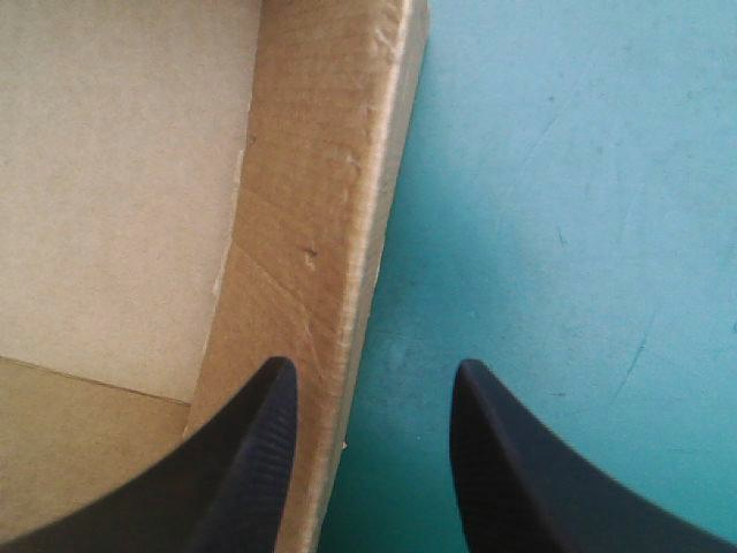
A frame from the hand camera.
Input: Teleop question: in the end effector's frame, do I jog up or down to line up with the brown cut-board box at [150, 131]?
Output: up
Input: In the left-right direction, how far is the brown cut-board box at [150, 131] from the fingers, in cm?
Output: left by 9.3
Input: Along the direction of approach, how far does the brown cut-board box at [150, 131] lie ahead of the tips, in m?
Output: 0.139
